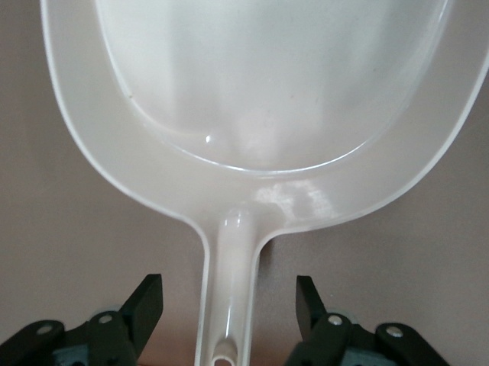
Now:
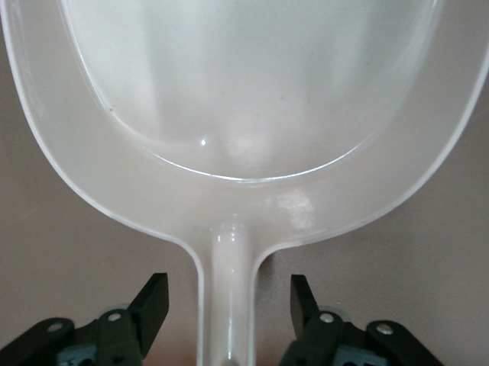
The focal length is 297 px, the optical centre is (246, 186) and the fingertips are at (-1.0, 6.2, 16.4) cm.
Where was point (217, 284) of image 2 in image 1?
[221, 265]
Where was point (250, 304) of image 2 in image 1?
[250, 286]
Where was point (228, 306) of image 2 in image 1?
[229, 287]
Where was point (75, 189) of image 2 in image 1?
[96, 167]
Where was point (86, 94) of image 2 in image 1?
[109, 81]
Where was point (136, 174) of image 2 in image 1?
[150, 160]
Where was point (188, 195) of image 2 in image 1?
[197, 182]
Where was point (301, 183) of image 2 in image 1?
[305, 177]
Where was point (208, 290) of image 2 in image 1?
[212, 271]
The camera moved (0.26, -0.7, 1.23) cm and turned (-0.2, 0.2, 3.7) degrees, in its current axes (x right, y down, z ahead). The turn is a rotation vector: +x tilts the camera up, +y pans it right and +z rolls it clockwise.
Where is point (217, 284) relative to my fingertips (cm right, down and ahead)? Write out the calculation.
Match in image 1: (221, 265)
Lens distortion: small
Corrected for the turn = (221, 265) rotated by (0.2, -0.2, -3.7) degrees = (225, 265)
Disparity in y = 265 − 284 = -19 px
Pixels from centre = 265 − 186 = 79 px
Depth = (focal length × move down − pixels from centre × move ahead) ÷ disparity = (297 × (-0.7) − 79 × 1.23) ÷ (-19) = (-207.9 − 97.17) ÷ (-19) = -305.07 ÷ (-19) = 16.1 cm
Right of the camera = (x − centre x) × depth ÷ focal length = (217 − 246) × 16.1 ÷ 297 = -1.6 cm
Down from the camera = (y − centre y) × depth ÷ focal length = (284 − 186) × 16.1 ÷ 297 = 5.3 cm
Offset = (right, down, depth) − fingertips = (-1.6, 5.3, 16.1) − (-1.0, 6.2, 16.4) = (-0.6, -0.9, -0.3) cm
Would closing now pinch that exact spot? yes
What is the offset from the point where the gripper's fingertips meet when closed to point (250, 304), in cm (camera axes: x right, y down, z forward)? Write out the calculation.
Match in image 1: (250, 286)
Lens distortion: small
Corrected for the turn = (250, 286) rotated by (0.2, -0.2, -3.7) degrees = (255, 284)
Disparity in y = 284 − 304 = -20 px
Pixels from centre = 284 − 186 = 98 px
Depth = (focal length × move down − pixels from centre × move ahead) ÷ disparity = (297 × (-0.7) − 98 × 1.23) ÷ (-20) = (-207.9 − 120.54) ÷ (-20) = -328.44 ÷ (-20) = 16.4 cm
Right of the camera = (x − centre x) × depth ÷ focal length = (250 − 246) × 16.4 ÷ 297 = 0.2 cm
Down from the camera = (y − centre y) × depth ÷ focal length = (304 − 186) × 16.4 ÷ 297 = 6.5 cm
Offset = (right, down, depth) − fingertips = (0.2, 6.5, 16.4) − (-1.0, 6.2, 16.4) = (1.2, 0.3, 0.0) cm
Would closing now pinch that exact spot? yes
